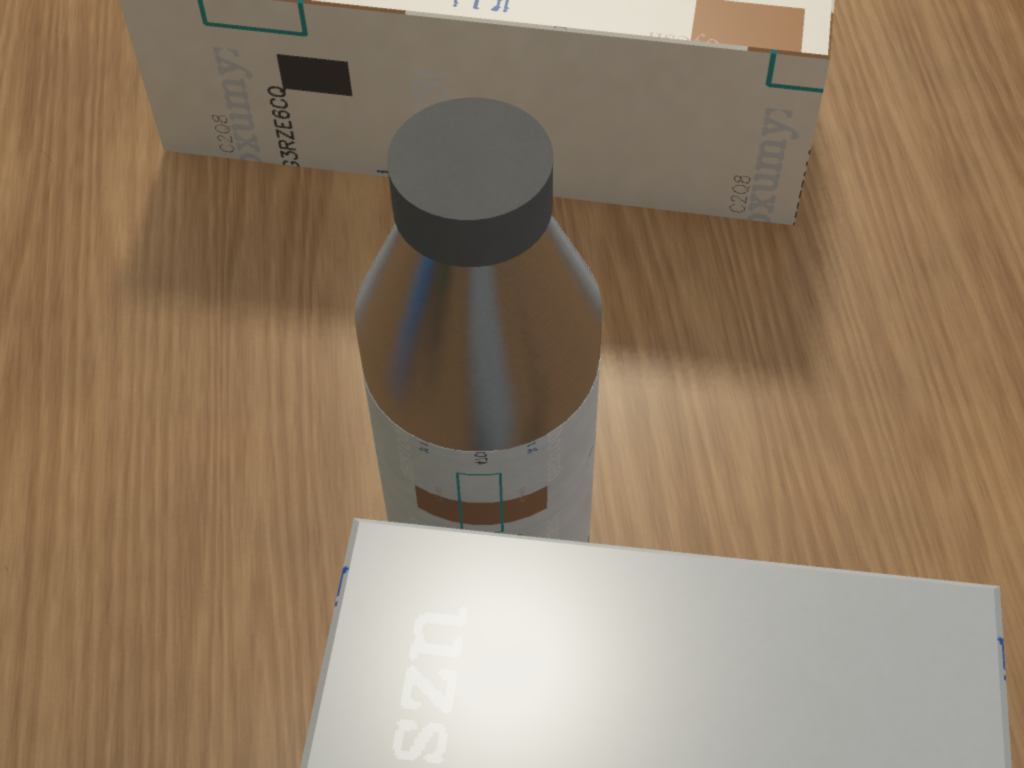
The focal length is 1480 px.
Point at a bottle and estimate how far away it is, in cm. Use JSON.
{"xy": [480, 332], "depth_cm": 27.9}
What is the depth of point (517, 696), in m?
0.134
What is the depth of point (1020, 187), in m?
0.456
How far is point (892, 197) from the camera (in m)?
0.454
